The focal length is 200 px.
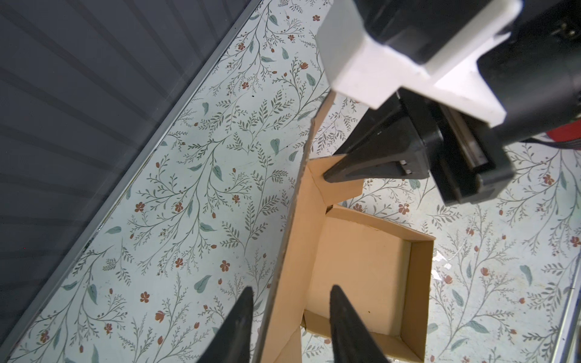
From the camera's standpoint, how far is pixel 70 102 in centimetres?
29.1

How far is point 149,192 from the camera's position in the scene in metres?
0.383

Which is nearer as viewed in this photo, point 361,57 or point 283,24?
point 361,57

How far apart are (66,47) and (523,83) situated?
17.72 inches

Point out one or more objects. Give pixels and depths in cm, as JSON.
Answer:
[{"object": "tray", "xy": [359, 270], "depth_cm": 30.6}]

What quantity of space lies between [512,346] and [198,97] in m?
0.650

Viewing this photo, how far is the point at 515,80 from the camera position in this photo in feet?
0.323

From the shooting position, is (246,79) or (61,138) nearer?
(61,138)

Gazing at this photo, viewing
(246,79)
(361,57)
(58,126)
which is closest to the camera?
(361,57)

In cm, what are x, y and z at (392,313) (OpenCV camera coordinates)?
(14.8, 17.8, 29.3)

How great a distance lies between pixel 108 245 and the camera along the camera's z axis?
0.364 m

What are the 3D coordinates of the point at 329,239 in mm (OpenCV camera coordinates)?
(60, 84, 313)

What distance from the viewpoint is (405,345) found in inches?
10.74

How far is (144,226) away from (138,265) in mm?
62

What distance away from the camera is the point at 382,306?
0.295m

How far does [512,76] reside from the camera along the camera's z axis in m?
0.099

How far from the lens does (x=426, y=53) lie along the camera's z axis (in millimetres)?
67

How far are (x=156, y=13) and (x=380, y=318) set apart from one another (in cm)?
56.6
